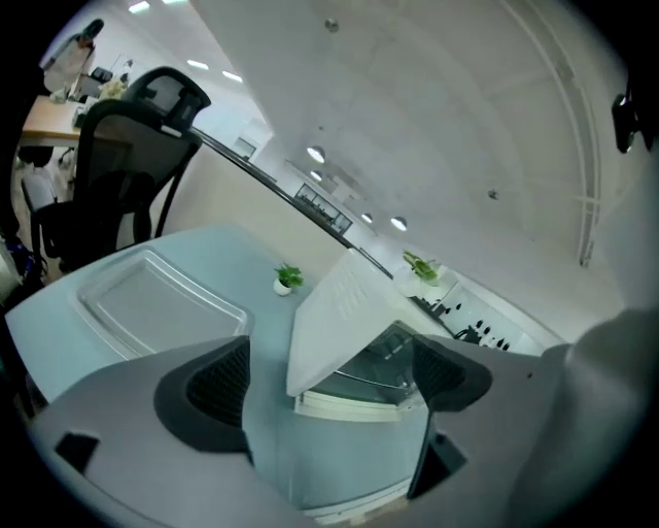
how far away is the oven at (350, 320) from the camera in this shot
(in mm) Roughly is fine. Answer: 234 mm.
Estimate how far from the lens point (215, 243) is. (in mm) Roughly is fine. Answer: 461 mm.
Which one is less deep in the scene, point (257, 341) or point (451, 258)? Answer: Point (257, 341).
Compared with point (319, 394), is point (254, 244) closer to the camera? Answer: No.
